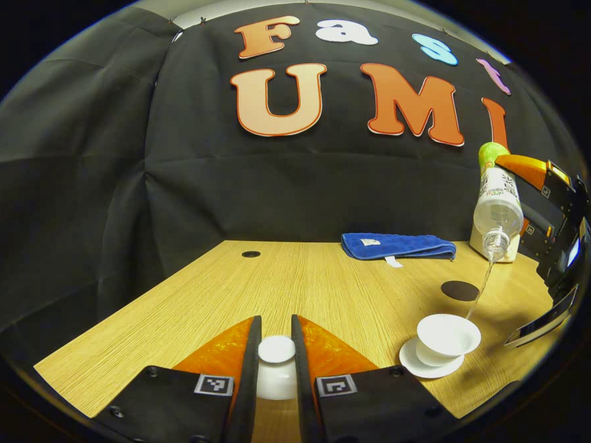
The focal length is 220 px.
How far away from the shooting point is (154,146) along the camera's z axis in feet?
1.84

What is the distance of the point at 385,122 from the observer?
0.56m

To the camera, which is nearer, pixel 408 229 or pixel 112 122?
pixel 112 122

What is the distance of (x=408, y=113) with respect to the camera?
532mm

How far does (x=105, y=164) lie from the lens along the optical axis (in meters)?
0.39

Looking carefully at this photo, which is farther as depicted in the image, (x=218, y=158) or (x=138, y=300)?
(x=218, y=158)

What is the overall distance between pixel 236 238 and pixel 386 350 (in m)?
0.64

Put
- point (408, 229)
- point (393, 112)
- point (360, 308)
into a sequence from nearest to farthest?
point (360, 308) → point (393, 112) → point (408, 229)

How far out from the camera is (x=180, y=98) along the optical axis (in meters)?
0.54

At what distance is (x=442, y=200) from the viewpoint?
1.967 feet

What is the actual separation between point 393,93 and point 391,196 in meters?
0.40

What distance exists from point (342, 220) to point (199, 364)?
65.4 cm

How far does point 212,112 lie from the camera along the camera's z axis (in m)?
0.59

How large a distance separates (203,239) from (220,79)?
0.67 metres

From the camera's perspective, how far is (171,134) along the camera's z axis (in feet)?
1.88

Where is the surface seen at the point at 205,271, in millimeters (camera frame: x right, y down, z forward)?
(-215, 134, 460)

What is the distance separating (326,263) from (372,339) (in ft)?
1.05

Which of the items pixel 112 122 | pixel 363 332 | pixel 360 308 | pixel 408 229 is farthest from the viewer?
pixel 408 229

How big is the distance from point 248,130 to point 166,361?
2.283ft

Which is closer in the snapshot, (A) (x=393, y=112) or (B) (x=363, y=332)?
(B) (x=363, y=332)

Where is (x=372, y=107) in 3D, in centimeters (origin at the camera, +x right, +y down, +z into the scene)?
(25.4, -41.3, 55.7)

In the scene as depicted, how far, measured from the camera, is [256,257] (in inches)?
22.93

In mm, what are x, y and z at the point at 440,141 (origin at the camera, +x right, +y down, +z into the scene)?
(486, -304, 533)
